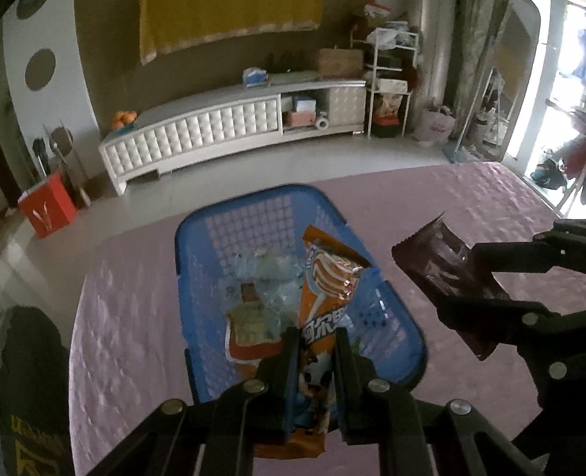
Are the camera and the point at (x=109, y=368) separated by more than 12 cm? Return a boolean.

True

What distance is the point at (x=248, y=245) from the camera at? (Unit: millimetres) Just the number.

345

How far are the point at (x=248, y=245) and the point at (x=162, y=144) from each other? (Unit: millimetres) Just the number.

1338

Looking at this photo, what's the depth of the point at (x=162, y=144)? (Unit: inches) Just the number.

52.9

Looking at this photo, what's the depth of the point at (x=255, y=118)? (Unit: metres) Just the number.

1.449

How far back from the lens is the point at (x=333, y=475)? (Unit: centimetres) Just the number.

18.4

